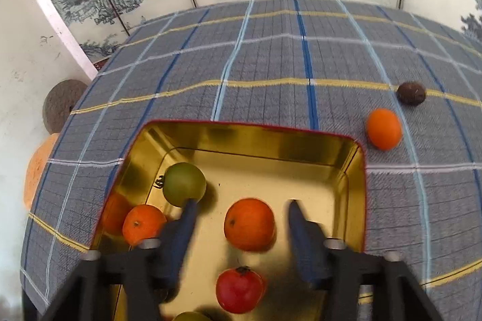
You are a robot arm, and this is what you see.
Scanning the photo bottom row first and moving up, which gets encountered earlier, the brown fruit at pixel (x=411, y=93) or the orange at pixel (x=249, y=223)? the orange
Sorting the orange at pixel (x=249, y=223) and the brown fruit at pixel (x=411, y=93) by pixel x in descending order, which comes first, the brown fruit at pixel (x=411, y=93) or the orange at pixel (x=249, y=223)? the brown fruit
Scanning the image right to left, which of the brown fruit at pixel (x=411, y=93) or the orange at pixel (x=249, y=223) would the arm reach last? the orange
